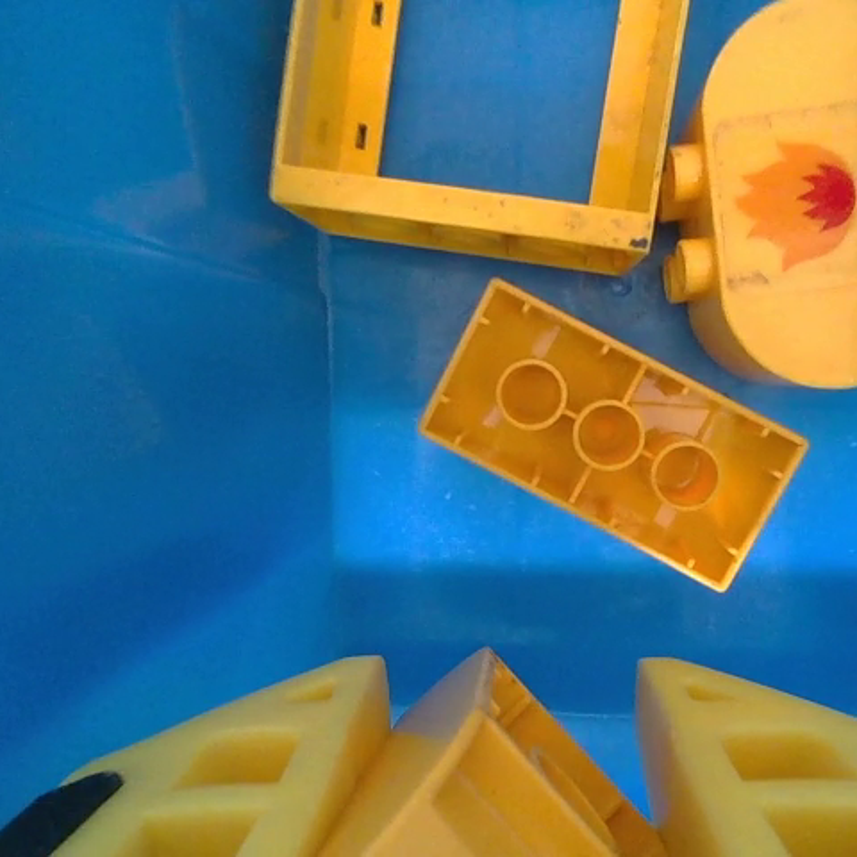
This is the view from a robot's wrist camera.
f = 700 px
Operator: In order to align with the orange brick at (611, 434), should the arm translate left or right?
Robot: Right.
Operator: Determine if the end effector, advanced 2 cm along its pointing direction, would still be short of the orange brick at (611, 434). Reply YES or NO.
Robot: YES.
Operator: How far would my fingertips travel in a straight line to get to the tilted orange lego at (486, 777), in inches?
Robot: Approximately 1.3 in.
